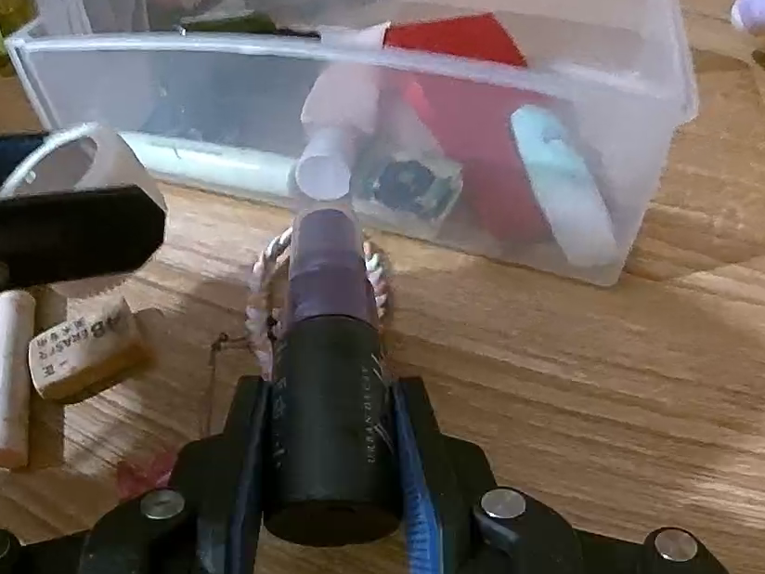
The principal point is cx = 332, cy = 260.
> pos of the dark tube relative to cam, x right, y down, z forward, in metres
(0.002, 0.025, 0.108)
